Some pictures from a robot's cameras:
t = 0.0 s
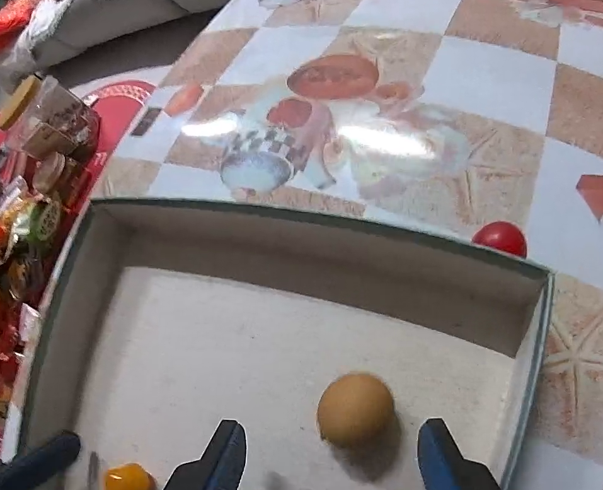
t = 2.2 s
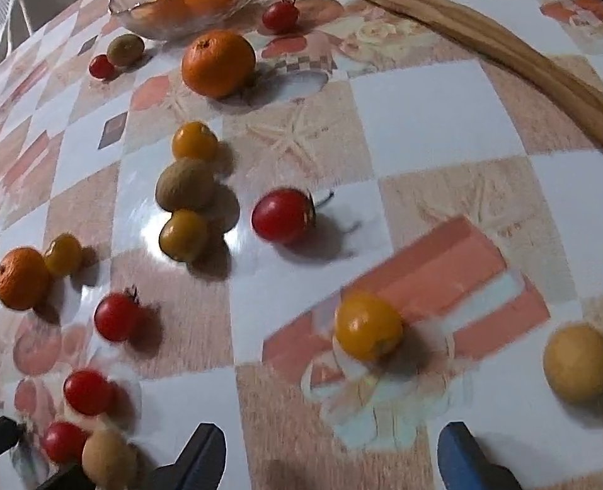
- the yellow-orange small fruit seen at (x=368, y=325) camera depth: 4.5 inches.
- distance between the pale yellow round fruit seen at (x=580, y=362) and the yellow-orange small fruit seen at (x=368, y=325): 2.6 inches.
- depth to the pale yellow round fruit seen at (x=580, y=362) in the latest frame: 3.5 inches.
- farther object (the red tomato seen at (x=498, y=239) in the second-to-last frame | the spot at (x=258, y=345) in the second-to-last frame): The spot at (x=258, y=345) in the second-to-last frame.
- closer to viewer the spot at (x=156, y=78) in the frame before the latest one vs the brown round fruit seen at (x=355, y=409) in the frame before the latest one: The brown round fruit seen at (x=355, y=409) in the frame before the latest one.
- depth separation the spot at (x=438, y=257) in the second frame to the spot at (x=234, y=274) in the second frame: 0.8 inches.
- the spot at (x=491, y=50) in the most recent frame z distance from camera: 6.2 inches.
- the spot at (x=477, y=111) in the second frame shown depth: 6.1 inches.
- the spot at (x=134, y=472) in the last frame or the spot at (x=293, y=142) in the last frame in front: The spot at (x=134, y=472) in the last frame.
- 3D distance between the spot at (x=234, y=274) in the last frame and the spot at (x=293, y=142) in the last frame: 2.6 inches.
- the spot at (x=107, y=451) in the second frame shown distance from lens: 4.8 inches.
